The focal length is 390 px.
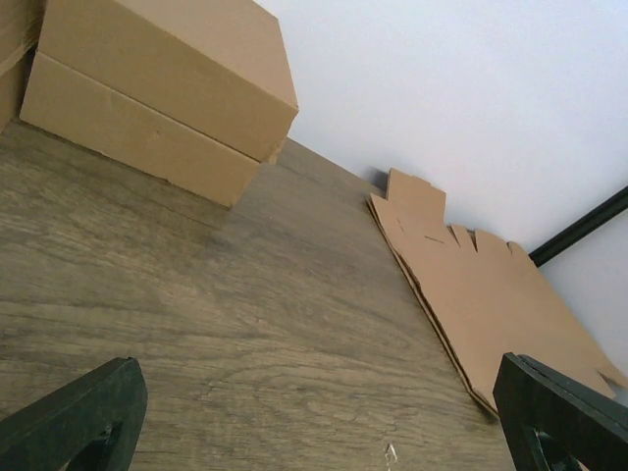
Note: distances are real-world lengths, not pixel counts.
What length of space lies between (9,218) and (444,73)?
576 millimetres

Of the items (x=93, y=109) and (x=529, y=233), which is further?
(x=529, y=233)

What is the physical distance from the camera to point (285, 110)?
1.032 ft

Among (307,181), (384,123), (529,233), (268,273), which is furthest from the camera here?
(529,233)

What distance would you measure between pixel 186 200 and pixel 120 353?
0.536ft

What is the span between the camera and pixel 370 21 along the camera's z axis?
1.710 ft

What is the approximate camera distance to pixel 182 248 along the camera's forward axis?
0.315 meters

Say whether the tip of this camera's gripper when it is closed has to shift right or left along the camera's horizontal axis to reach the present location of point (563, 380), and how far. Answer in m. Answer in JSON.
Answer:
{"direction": "right", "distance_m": 0.050}

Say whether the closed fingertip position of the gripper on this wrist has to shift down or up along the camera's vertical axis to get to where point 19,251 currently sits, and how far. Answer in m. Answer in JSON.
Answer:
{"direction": "up", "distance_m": 0.027}

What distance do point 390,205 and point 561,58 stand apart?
0.353 m

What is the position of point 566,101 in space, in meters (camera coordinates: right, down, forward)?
(0.428, -0.237, 0.655)

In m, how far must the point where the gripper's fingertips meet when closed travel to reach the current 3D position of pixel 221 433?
0.176

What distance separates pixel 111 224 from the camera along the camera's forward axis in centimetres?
28.7

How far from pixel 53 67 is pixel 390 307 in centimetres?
38.4

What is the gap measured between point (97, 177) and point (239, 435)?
22.7cm

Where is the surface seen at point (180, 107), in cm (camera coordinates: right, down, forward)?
(-10.9, -10.4, 30.2)

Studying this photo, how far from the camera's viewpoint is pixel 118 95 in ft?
0.956

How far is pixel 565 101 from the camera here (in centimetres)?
65.4

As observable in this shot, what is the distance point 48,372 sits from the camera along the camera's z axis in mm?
202

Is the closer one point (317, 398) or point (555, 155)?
point (317, 398)

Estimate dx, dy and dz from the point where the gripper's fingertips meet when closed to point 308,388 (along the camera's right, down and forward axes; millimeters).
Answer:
(-8, 82, 205)

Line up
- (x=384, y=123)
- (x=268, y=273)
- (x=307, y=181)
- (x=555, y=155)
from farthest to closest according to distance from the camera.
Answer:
(x=555, y=155) > (x=384, y=123) > (x=307, y=181) > (x=268, y=273)

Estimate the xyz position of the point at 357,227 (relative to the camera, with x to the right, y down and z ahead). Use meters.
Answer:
(0.055, -0.016, 0.534)

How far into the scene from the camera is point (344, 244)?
480 millimetres

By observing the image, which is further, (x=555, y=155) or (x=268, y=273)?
(x=555, y=155)

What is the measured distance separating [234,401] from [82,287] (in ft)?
0.401

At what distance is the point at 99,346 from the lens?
22.6cm
